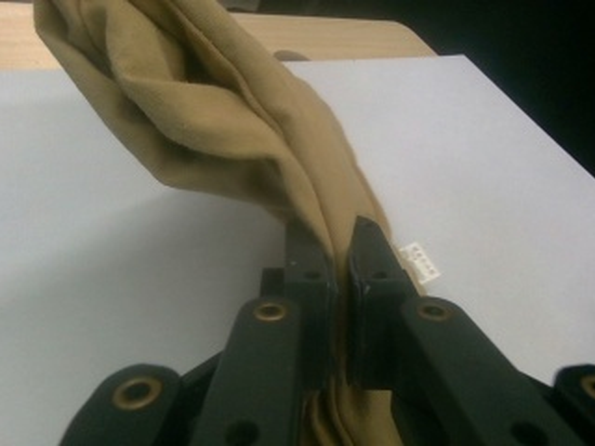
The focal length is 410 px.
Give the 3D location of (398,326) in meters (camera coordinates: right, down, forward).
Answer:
(0.018, 0.018, 0.072)

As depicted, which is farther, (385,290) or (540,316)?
(540,316)

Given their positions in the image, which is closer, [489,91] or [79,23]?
[79,23]

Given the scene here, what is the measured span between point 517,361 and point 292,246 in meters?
0.213

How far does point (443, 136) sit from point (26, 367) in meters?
0.342

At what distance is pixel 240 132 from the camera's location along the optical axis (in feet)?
0.287

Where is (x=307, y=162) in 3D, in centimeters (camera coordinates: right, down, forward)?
(0.2, -1.4, 9.4)

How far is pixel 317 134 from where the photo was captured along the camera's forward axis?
9.6 centimetres

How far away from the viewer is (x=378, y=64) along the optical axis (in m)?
0.396

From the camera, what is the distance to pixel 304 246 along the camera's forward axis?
3.59 inches

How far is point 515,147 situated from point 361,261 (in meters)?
0.385

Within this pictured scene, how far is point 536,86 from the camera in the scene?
87.5cm

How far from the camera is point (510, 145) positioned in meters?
0.403

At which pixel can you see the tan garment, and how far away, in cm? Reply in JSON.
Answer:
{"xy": [212, 112], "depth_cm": 8.6}

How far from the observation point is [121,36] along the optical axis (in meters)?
0.084

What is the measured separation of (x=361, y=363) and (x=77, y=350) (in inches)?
4.92

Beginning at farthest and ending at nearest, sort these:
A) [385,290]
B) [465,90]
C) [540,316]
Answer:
[465,90], [540,316], [385,290]

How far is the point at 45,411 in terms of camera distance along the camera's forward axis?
14.0 cm
